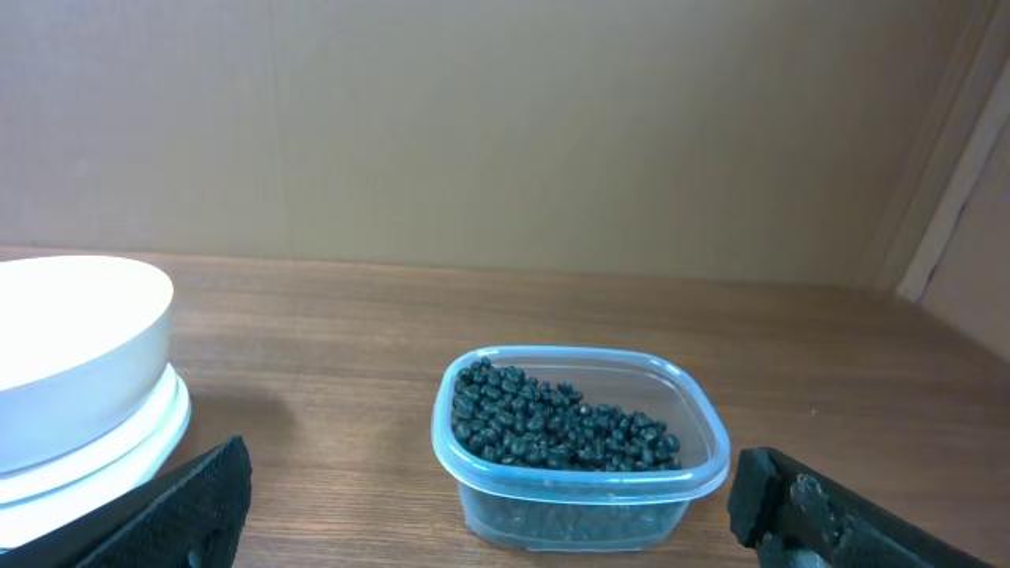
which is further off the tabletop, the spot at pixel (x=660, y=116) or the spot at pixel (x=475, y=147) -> The spot at pixel (x=660, y=116).
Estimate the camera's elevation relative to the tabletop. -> 0.262 m.
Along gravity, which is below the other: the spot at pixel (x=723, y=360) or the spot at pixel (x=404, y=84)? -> The spot at pixel (x=723, y=360).
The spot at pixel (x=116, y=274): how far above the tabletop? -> 0.096 m.
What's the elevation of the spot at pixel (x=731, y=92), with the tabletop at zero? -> 0.224 m.
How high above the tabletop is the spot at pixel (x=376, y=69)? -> 0.223 m.
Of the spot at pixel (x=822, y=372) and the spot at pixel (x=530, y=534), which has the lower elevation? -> The spot at pixel (x=822, y=372).
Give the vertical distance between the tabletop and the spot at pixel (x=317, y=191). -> 0.086 m.
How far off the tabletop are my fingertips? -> 0.189 m.
